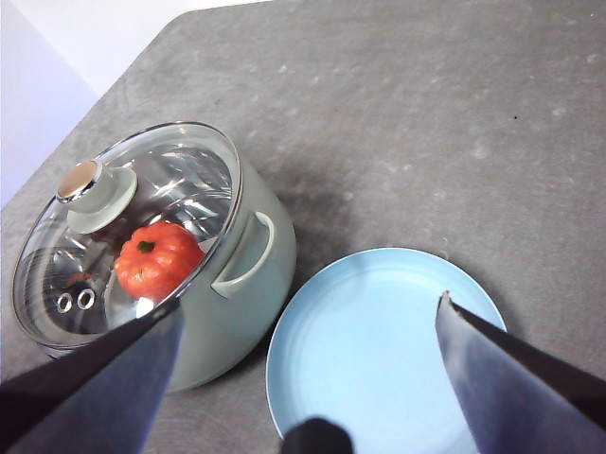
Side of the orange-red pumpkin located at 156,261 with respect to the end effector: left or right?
Left.
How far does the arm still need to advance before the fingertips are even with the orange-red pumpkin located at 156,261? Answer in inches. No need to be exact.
9 in.
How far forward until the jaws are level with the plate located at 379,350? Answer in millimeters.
190 mm.
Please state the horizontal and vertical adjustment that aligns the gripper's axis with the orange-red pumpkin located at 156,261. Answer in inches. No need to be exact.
5 in to the left, 4 in down.
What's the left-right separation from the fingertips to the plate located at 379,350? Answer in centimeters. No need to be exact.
6 cm to the right.
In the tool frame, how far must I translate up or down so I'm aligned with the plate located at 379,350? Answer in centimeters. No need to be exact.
16 cm down.
